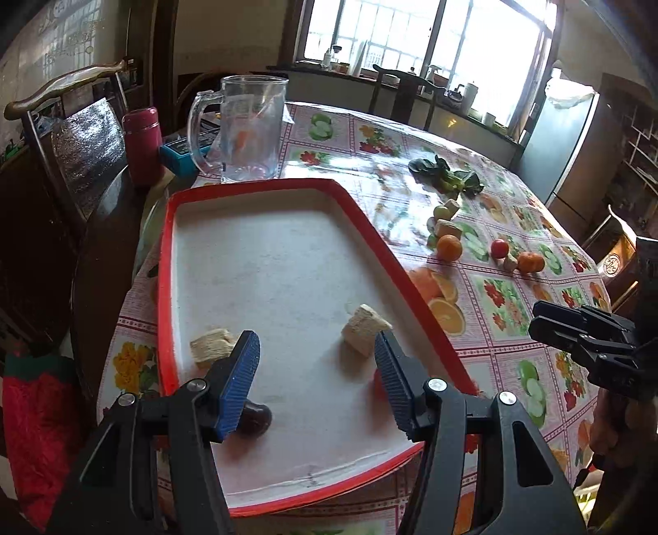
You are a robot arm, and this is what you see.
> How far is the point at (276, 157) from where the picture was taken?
12.5in
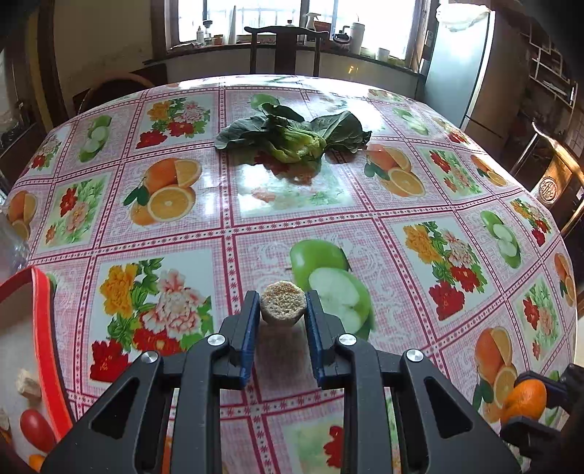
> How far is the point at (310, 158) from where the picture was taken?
8.7in
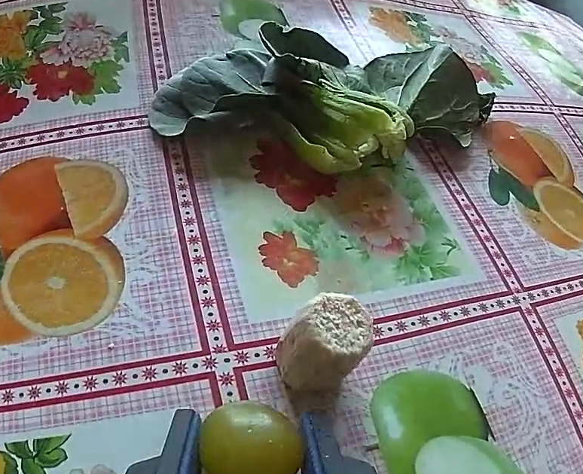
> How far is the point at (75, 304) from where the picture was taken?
5.7in
